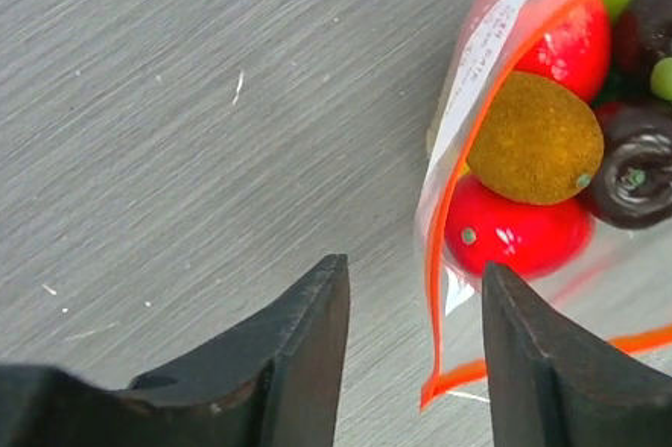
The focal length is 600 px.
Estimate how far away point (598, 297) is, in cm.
41.3
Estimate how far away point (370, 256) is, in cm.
40.9
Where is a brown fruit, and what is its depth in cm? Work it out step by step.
Location: (537, 149)
Edge pixels: (513, 199), (567, 90)
Apparent span = √((567 - 513)² + (199 - 90)²) = 122 px
Physical span ≈ 5.3 cm
Depth = focal length × physical span / apparent span = 600 × 5.3 / 122 = 26.1 cm
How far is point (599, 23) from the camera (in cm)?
29.5
